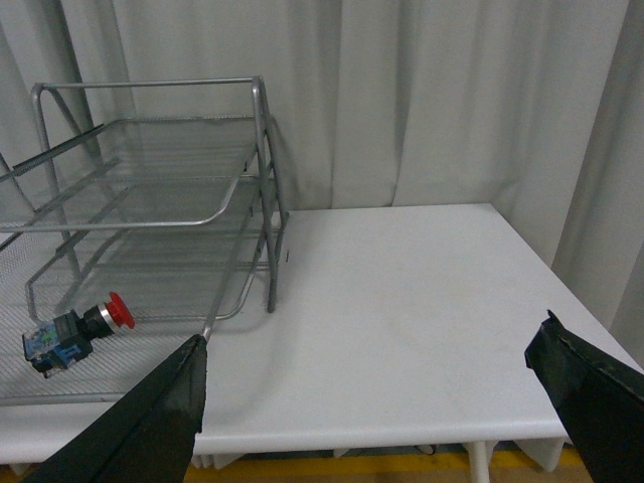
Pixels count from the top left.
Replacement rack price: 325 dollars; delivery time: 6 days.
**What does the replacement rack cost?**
The replacement rack costs 325 dollars.

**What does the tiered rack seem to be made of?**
Metal wire mesh

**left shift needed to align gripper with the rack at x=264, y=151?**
Yes.

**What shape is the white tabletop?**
The white tabletop is rectangular.

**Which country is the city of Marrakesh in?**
Morocco

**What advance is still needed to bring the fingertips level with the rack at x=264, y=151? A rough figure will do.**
Something like 43 centimeters.

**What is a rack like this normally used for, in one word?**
Storage

